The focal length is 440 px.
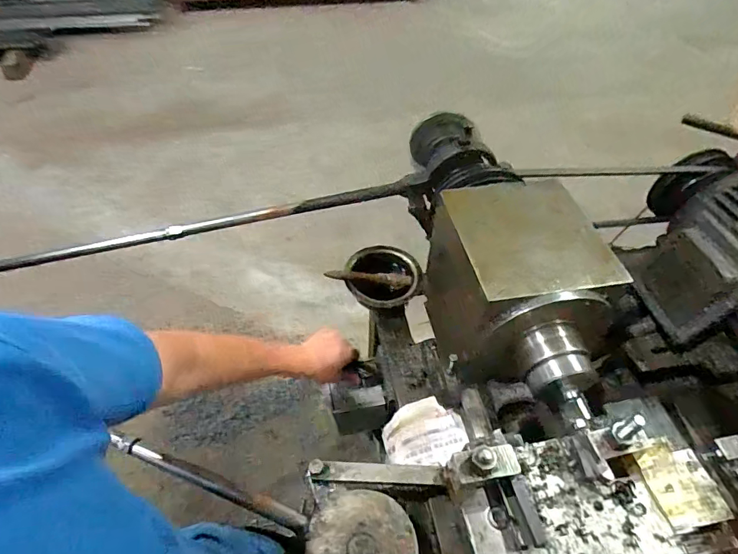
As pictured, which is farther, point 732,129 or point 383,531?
point 732,129

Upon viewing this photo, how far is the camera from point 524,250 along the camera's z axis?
48.1 centimetres

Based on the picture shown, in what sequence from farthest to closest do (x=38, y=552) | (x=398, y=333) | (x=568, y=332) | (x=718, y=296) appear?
(x=398, y=333) > (x=718, y=296) > (x=568, y=332) > (x=38, y=552)

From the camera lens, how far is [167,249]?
176.5 cm

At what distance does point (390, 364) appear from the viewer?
729mm

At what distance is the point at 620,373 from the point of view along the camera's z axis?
0.71 metres

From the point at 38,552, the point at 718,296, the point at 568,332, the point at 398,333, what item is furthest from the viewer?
the point at 398,333

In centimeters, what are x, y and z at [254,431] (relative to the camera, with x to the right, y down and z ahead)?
(-35.6, 48.0, 137.0)

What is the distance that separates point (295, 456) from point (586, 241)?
3.722 ft

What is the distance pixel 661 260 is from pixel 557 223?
0.20 metres

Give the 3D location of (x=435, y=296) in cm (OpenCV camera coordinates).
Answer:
(10.6, 3.1, 70.0)

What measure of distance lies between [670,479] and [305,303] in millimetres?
1447

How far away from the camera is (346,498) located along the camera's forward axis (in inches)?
16.74

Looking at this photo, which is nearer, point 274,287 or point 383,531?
point 383,531

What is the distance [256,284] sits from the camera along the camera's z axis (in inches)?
70.06

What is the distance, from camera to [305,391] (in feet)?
4.69

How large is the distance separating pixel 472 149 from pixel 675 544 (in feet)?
1.64

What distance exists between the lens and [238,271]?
1786 mm

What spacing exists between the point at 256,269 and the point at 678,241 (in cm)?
149.3

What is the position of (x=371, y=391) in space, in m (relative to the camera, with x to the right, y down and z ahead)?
(0.003, 0.193, 0.743)

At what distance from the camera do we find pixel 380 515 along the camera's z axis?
41.3 cm

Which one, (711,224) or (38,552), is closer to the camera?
(38,552)

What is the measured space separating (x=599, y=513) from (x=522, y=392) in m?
0.19
